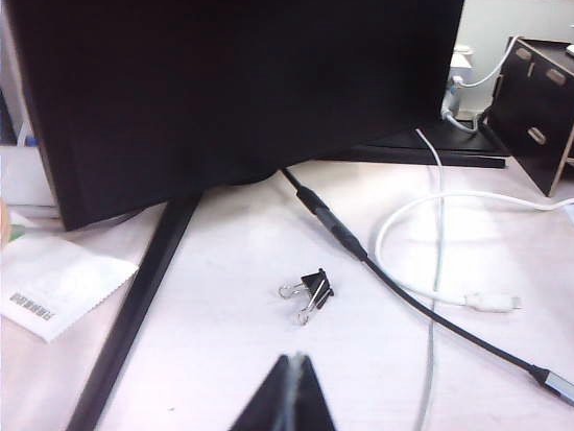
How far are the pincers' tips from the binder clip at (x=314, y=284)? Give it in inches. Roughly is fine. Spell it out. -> nine inches
